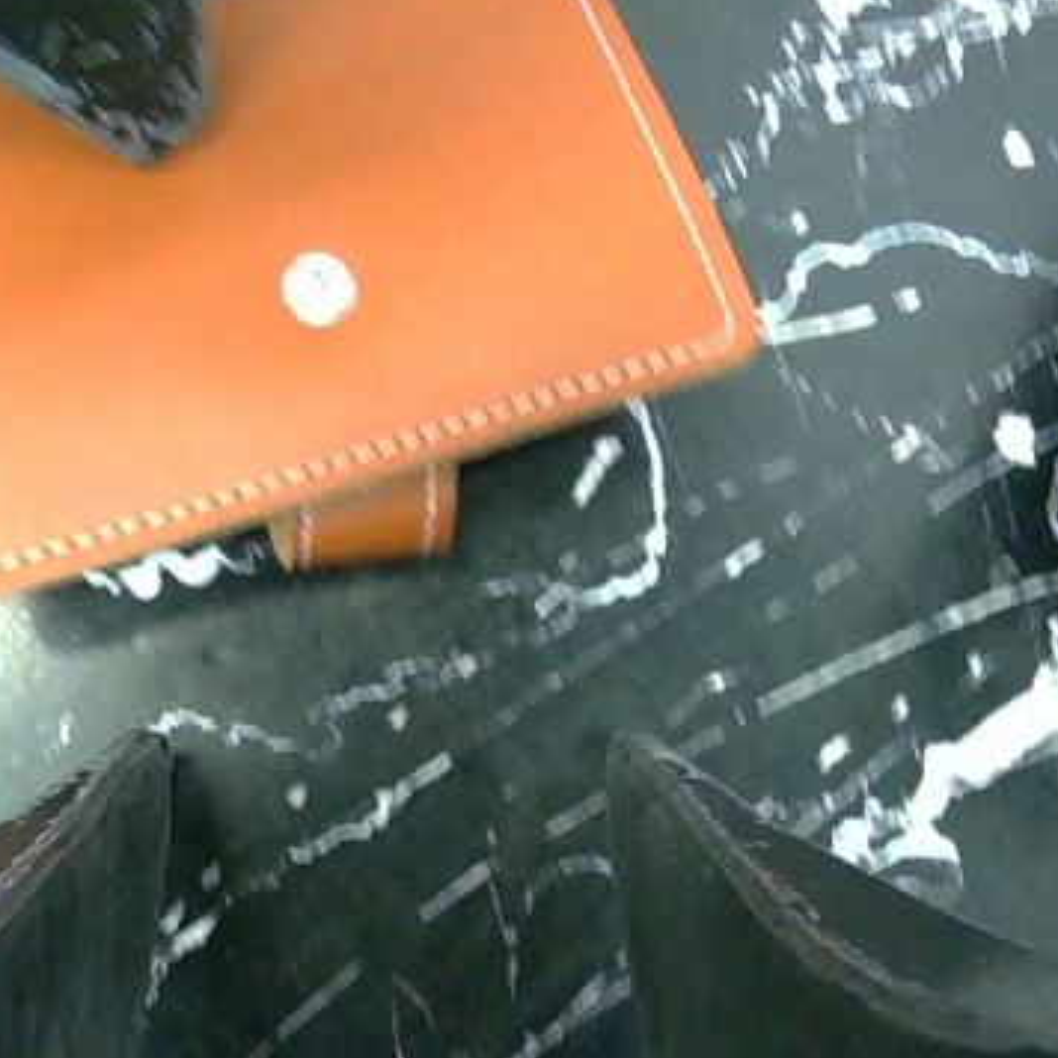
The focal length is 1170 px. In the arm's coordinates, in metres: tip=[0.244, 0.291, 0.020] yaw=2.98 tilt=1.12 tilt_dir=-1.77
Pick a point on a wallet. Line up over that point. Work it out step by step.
Wallet: at (304, 340)
Where the gripper would land: (386, 778)
Offset right in the picture ≈ -0.011 m
Offset up in the picture ≈ 0.051 m
Picture right, in the arm's axes = (cos(yaw), sin(yaw)) = (cos(2.98), sin(2.98)) = (-0.987, 0.161)
Picture up, in the arm's axes = (-sin(yaw), cos(yaw)) = (-0.161, -0.987)
Move = offset right * picture right + offset up * picture up = -0.011 * (-0.987, 0.161) + 0.051 * (-0.161, -0.987) = (0.003, -0.052) m
New position = tip + move = (0.244, 0.291) + (0.003, -0.052) = (0.247, 0.239) m
Distance to move = sqrt(0.003^2 + (-0.052)^2) = 0.052 m
Lined up before the move (within 0.02 m)? 0.052 >= 0.02, so no
